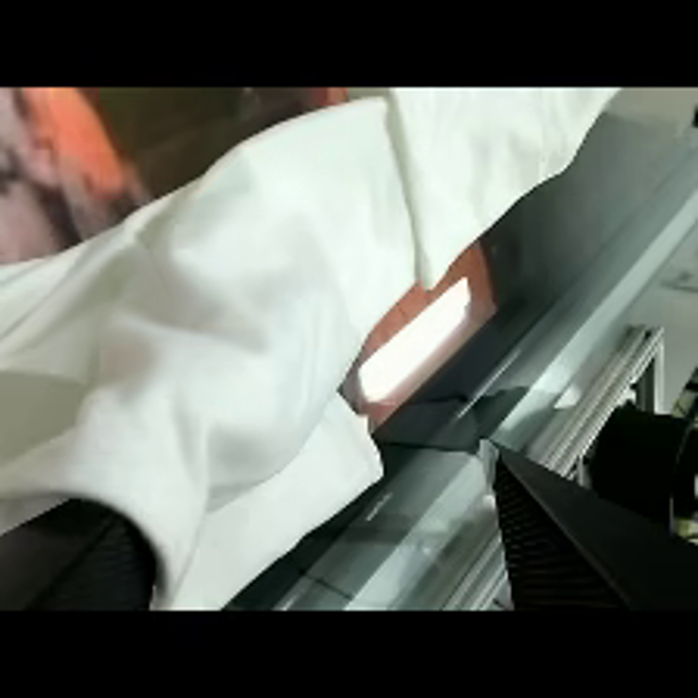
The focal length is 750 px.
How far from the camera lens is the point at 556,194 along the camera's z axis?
0.606 metres

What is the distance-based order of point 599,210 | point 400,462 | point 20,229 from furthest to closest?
point 599,210
point 400,462
point 20,229

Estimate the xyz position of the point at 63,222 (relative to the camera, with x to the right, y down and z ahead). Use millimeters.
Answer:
(-92, -49, 265)

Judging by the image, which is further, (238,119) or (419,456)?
(419,456)

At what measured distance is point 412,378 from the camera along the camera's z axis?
1.591 feet

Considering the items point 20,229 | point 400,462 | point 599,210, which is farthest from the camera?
point 599,210

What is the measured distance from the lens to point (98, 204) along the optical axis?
274 millimetres

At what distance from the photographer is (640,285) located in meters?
0.776

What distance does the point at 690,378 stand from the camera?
1007 millimetres

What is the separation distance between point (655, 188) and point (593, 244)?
15.8 cm

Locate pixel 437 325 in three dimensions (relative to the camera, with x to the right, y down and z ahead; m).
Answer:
(0.075, -0.023, 0.498)

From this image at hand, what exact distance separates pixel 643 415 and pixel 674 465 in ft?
0.223

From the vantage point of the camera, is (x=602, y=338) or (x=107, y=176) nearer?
(x=107, y=176)

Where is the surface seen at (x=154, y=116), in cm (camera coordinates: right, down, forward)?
(-6.6, -9.4, 28.7)

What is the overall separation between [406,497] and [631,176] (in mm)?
426

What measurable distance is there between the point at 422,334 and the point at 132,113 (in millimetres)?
256

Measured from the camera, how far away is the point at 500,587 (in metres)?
0.565

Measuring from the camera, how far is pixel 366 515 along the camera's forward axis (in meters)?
0.466

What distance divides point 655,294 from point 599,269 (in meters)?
0.158

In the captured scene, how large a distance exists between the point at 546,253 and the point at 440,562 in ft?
0.879

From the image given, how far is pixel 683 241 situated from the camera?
0.861 metres

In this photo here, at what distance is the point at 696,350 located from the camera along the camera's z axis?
1002 millimetres

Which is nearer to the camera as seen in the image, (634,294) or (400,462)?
(400,462)
